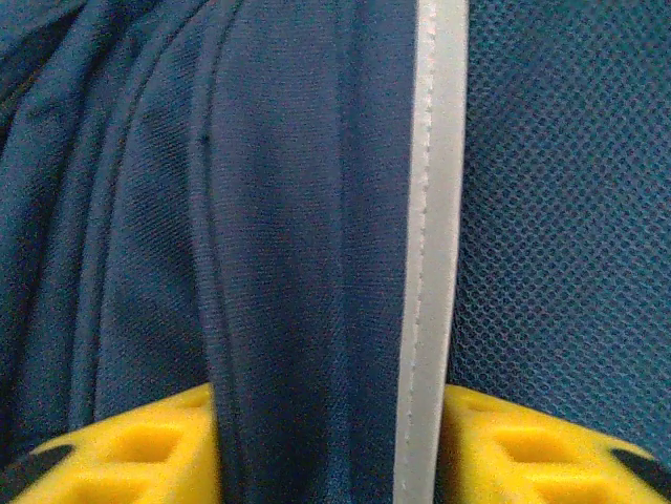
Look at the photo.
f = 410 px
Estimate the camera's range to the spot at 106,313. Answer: around 10.1 centimeters
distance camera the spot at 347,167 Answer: around 8.4 centimeters
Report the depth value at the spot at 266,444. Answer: around 7.9 centimeters
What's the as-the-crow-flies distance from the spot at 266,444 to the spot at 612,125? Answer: around 10.0 centimeters
